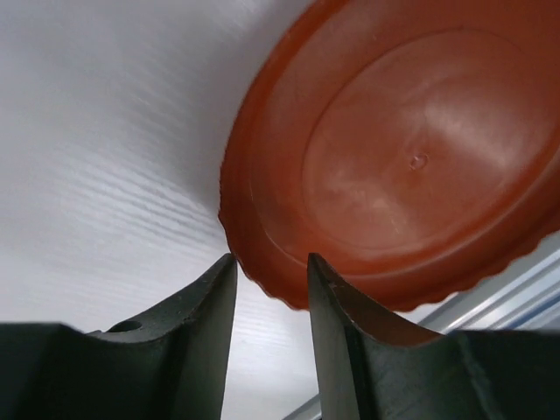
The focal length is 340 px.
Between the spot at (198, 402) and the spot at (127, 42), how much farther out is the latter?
0.9 inches

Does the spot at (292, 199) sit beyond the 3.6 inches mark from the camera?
yes

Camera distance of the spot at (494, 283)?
9.1 inches

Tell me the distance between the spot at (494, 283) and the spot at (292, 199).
6.9 inches

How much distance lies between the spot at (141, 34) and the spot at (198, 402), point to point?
3.9 inches

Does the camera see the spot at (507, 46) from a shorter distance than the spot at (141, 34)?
no

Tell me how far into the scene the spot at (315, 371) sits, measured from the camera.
10.3 inches

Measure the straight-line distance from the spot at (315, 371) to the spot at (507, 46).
9.3 inches

